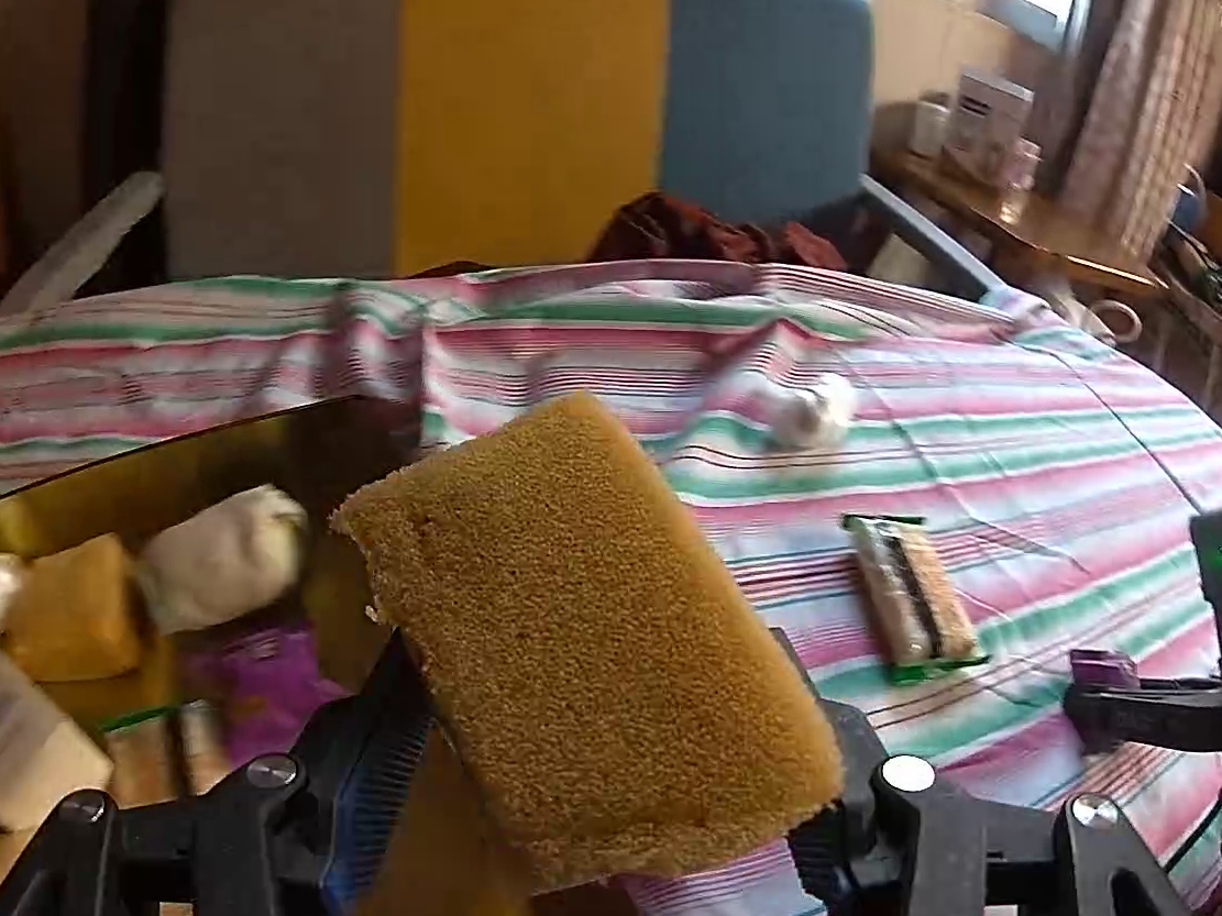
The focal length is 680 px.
How far into the scene is the striped cloth, counting from the camera, in inches? It's about 18.2 inches away.
What distance is the yellow sponge at column 623, row 712 from the camera at, in inches? Close to 3.2 inches.
Could you tell me whether the yellow sponge at column 623, row 712 would fit into a gap 0.72 inches wide? no
Estimate how far from the lens the gold tray is. In inches, please. It's roughly 13.1 inches from the lens.
Distance between the striped cloth at column 1056, row 468 and the gold tray at column 323, row 449 please
In inches, please. Around 21.2 inches, point to point.
